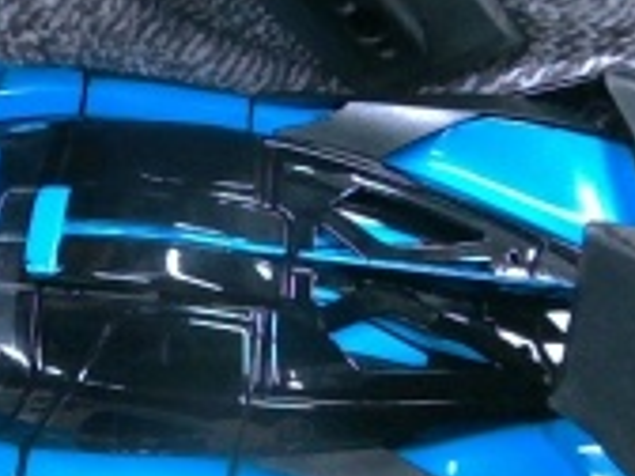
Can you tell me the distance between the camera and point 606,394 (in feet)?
0.268

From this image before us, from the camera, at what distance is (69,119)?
109 mm

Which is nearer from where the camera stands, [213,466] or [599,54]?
[213,466]

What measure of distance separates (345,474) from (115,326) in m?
0.031

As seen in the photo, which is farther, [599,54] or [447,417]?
[599,54]

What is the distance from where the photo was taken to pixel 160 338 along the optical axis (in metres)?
0.092

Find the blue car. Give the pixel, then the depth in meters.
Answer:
[160, 334], 0.092 meters

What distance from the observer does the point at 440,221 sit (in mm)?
108

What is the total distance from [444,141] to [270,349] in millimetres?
40

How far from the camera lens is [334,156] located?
0.110m

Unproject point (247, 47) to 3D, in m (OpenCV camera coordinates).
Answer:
(-0.011, -0.028, 0.121)

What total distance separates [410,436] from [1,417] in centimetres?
4.7

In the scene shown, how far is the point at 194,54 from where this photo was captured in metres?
0.120

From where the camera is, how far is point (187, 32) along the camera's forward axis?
118mm

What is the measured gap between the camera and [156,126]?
0.109 m

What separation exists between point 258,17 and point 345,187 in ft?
0.097

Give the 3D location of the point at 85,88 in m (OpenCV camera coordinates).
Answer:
(-0.033, -0.021, 0.113)

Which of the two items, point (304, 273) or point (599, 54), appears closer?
point (304, 273)
